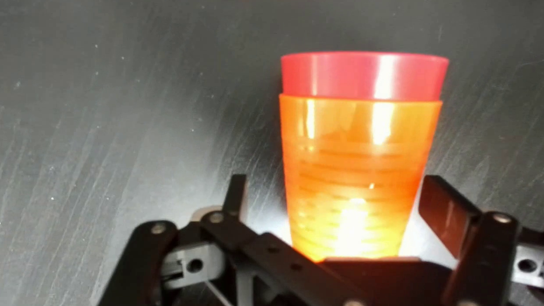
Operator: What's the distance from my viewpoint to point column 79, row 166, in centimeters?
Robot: Approx. 19.6 centimeters.
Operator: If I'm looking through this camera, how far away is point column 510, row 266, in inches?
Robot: Approx. 3.3 inches.
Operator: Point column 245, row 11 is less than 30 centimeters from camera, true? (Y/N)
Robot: Y.
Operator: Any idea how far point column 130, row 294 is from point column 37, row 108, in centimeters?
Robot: Approx. 16.4 centimeters.
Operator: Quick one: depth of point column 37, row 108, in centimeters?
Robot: Approx. 19.2 centimeters.
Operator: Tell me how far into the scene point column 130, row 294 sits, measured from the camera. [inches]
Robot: Approx. 3.2 inches.
